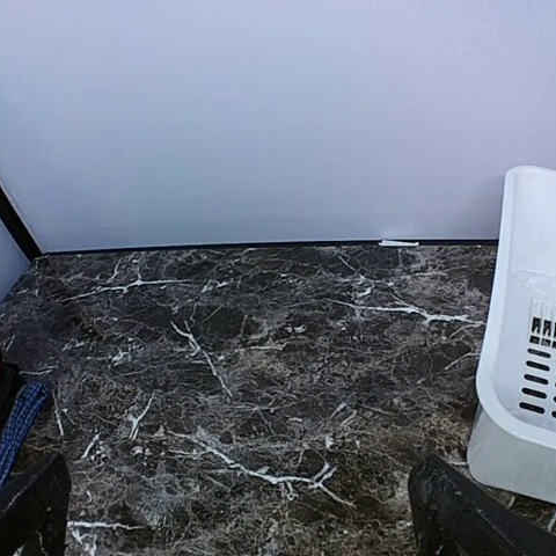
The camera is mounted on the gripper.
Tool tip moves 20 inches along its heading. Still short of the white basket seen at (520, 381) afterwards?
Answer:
No
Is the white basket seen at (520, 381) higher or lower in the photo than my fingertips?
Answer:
Higher
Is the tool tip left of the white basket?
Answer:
Yes
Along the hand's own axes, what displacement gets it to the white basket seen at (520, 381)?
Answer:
11.8 inches to the right / 6.2 inches down / 7.8 inches forward
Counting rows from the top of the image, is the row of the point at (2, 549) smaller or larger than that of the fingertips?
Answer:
Larger
